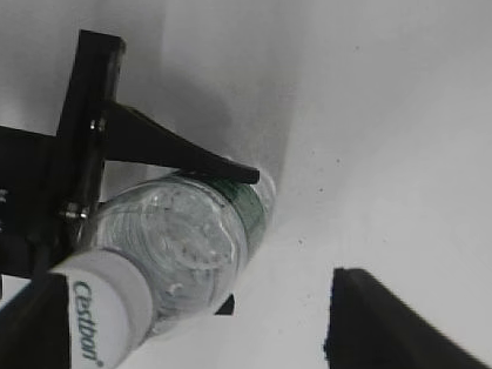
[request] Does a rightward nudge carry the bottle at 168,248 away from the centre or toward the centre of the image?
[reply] toward the centre
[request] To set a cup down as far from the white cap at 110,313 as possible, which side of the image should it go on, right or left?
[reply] right
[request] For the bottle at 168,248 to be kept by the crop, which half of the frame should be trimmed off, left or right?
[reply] right
